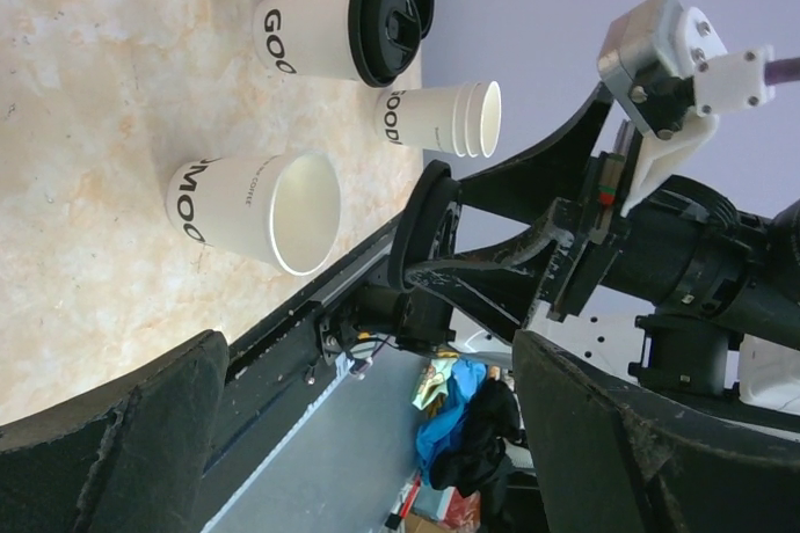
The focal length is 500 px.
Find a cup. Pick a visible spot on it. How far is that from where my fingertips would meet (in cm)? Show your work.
Where the fingertips would meet: pixel (367, 338), depth ≈ 14.9 cm
Cup: pixel (255, 206), depth ≈ 32.3 cm
Ahead = object depth − fingertip depth = 32.3 − 14.9 = 17.4 cm
Right of the fingertips ≈ -7.2 cm
Down from the fingertips ≈ -6.2 cm
Total distance = √(ahead² + right² + down²) = √(17.4² + (-7.2)² + (-6.2)²) = 19.8 cm
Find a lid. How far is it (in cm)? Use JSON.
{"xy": [385, 19], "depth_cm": 37.6}
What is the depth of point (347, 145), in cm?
59.3
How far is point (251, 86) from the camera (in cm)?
43.6
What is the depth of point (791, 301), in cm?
21.0
